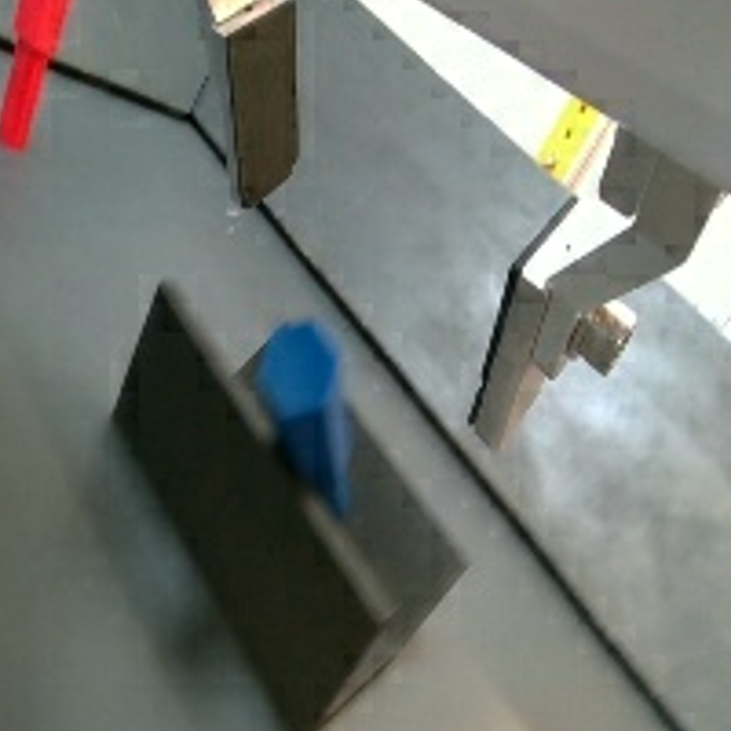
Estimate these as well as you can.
**Question:** What's the range from the camera to the surface at (257, 553)?
a. 29.9 cm b. 18.0 cm
**Answer:** b.

**Question:** Does the surface at (45, 20) or the surface at (403, 45) sit farther from the camera?
a. the surface at (403, 45) b. the surface at (45, 20)
**Answer:** a.

**Question:** Give an estimate of the distance between the surface at (407, 217) and the surface at (257, 553).
a. 32.6 cm b. 14.8 cm
**Answer:** a.

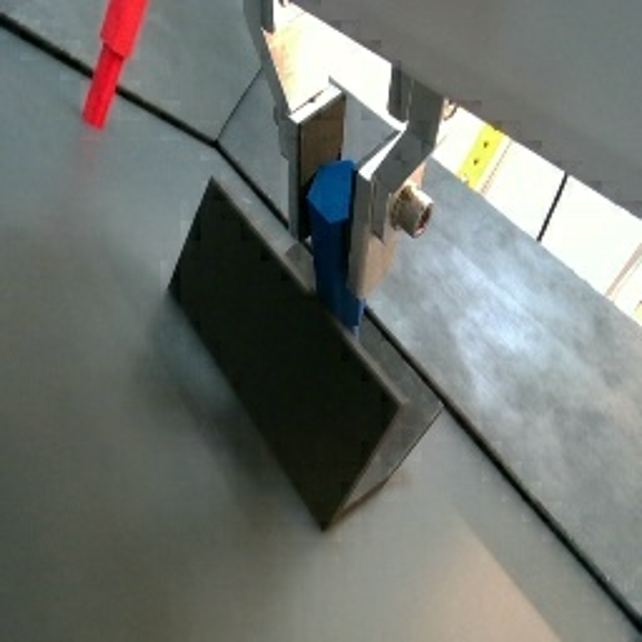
**Question:** What's the range from the camera to the surface at (307, 457)?
a. 15.1 cm b. 7.3 cm
**Answer:** a.

**Question:** Does the surface at (179, 505) or the surface at (613, 620) sit farther from the camera?
a. the surface at (613, 620) b. the surface at (179, 505)
**Answer:** a.

**Question:** Give an estimate of the distance between the surface at (262, 417) and the surface at (557, 530).
a. 26.7 cm b. 15.2 cm c. 8.6 cm d. 46.9 cm
**Answer:** a.

